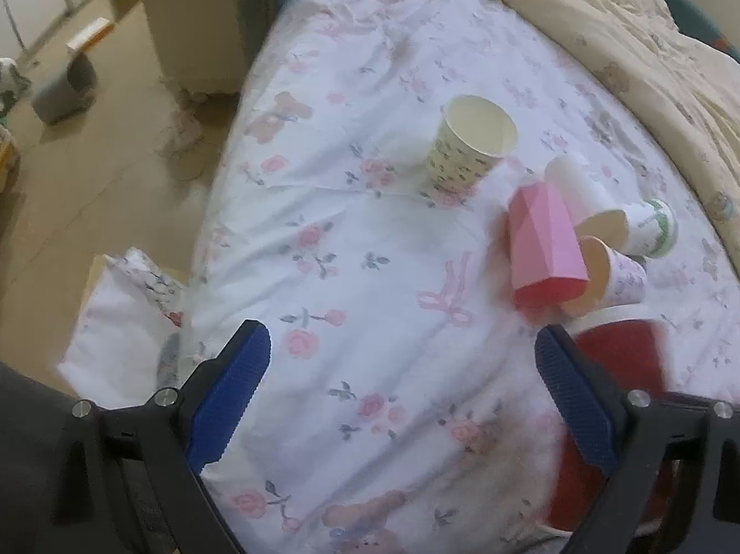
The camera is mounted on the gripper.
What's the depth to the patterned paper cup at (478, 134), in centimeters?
~26.5cm

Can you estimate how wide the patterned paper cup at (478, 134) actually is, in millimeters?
~57mm

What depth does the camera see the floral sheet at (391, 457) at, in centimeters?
~18.7cm

